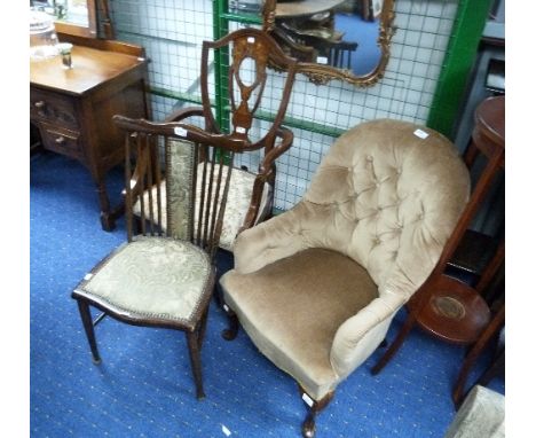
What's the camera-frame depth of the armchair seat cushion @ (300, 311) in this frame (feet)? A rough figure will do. 6 ft.
